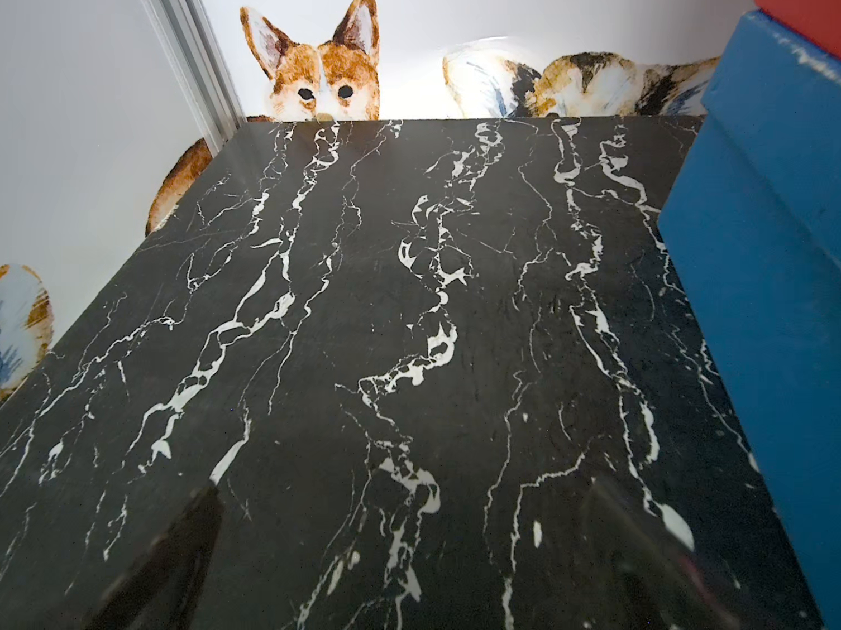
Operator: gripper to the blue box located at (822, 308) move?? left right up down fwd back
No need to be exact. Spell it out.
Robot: One hundred forty-six millimetres right, then twenty-two millimetres up, then fifty-two millimetres forward.
